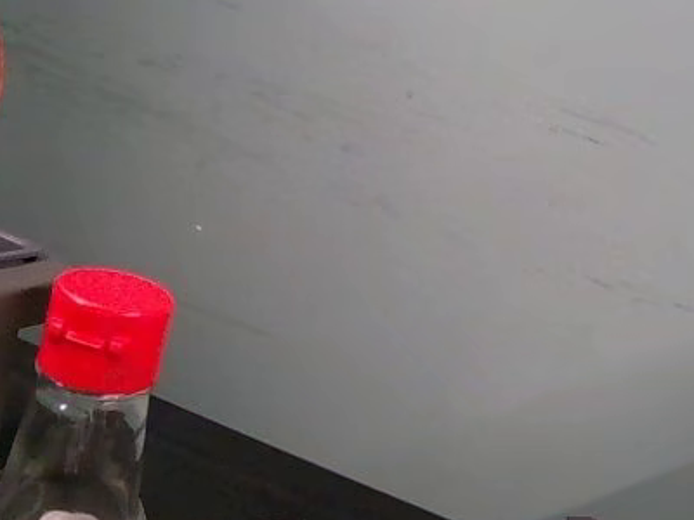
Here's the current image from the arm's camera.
Operator: Planning a pinch grasp on the red cap at x=106, y=328: how wide is it? No need to be exact. Answer in a sentence.
Robot: Width-wise, the red cap at x=106, y=328 comes in at 0.03 m.
Operator: From the camera, how far is the red cap at x=106, y=328? No need to be exact. Answer in a sentence.
Robot: In this image, the depth of the red cap at x=106, y=328 is roughly 0.16 m.
